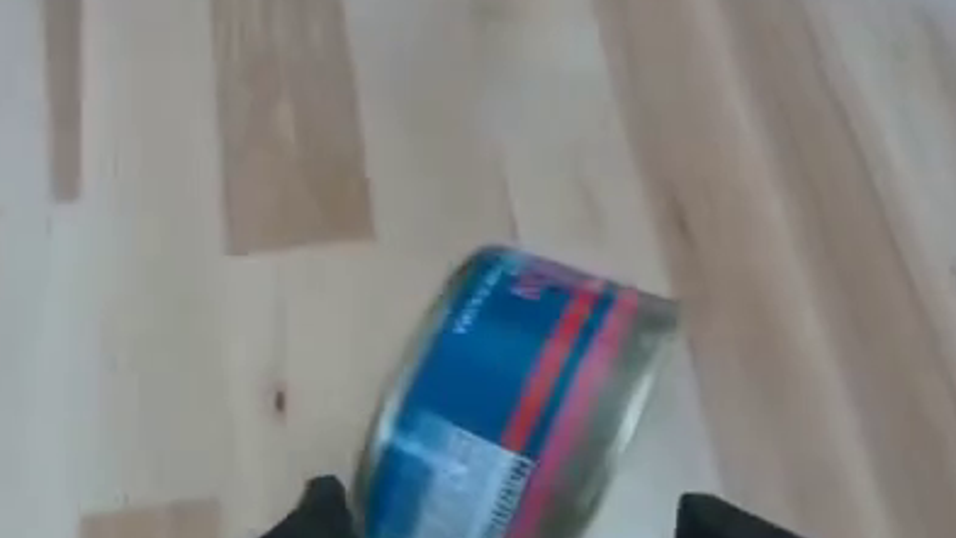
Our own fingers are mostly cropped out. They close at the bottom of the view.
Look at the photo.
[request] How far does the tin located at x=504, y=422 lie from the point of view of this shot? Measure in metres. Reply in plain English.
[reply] The tin located at x=504, y=422 sits about 0.144 m away.
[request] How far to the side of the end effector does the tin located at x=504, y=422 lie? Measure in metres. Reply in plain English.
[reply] From here, 0.002 m left.
